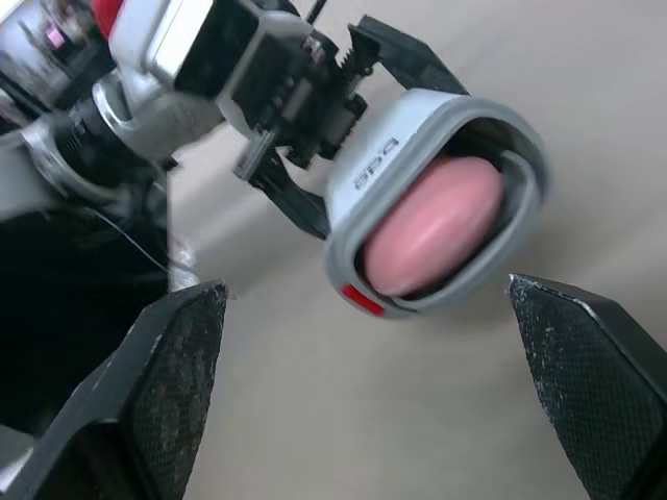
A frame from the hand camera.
What's farther from the viewpoint: the surface at (550,390) or the pink soap bar at pixel (434,224)?
A) the surface at (550,390)
B) the pink soap bar at pixel (434,224)
Answer: B) the pink soap bar at pixel (434,224)
Pick the nearer of the surface at (351,57) and the surface at (492,207).
A) the surface at (492,207)
B) the surface at (351,57)
Answer: A) the surface at (492,207)
What's the distance from my viewpoint to the surface at (107,97)?
A) 484 mm
B) 911 mm
C) 137 mm
D) 257 mm
Answer: D) 257 mm
